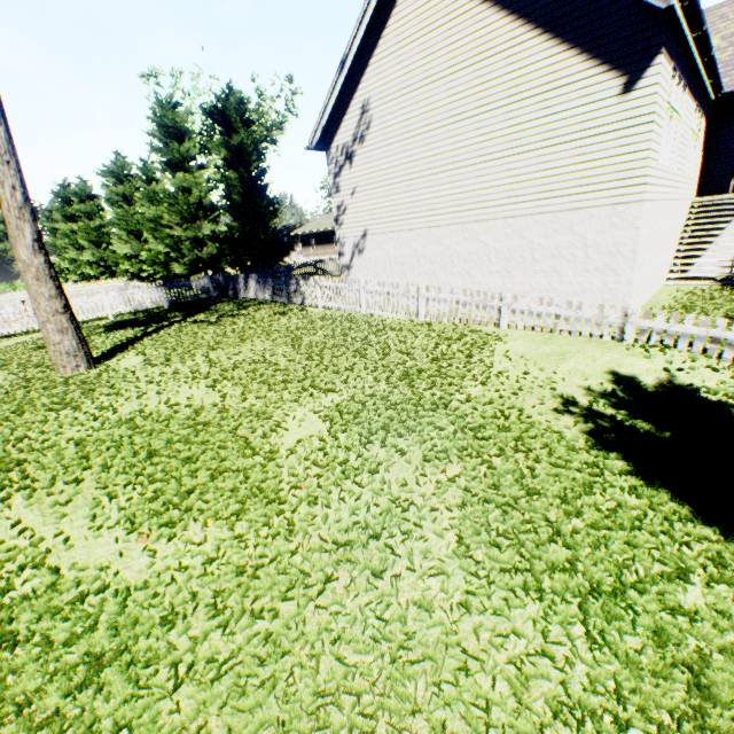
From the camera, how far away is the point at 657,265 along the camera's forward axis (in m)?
11.0

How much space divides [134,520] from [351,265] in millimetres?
12608

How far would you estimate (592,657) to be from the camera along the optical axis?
96.2 inches

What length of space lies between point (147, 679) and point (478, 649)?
87.4 inches

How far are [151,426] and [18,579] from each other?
8.55ft

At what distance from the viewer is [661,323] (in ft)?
22.1

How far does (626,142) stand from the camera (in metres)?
7.98

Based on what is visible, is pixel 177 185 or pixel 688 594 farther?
pixel 177 185

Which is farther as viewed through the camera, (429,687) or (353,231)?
(353,231)

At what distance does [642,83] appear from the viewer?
753cm

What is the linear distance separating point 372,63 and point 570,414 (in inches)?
485

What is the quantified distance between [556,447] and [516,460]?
672mm

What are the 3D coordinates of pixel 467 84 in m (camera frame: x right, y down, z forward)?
(2.69, -7.57, 9.83)

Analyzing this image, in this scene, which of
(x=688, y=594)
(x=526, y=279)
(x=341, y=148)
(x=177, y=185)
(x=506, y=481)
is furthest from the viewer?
(x=177, y=185)

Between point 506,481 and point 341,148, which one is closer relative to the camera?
point 506,481

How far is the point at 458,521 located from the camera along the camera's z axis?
3516mm

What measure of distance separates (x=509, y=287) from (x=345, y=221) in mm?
7047

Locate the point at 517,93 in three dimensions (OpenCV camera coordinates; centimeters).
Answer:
(374, -678, 909)

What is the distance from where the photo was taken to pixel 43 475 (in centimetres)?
464

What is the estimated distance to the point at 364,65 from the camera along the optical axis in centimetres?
1177

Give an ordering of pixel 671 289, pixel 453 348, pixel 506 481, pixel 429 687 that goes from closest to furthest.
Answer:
pixel 429 687 → pixel 506 481 → pixel 453 348 → pixel 671 289

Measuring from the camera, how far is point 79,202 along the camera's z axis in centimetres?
4081

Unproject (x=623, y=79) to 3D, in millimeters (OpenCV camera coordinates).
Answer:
(5388, -6039, 7715)
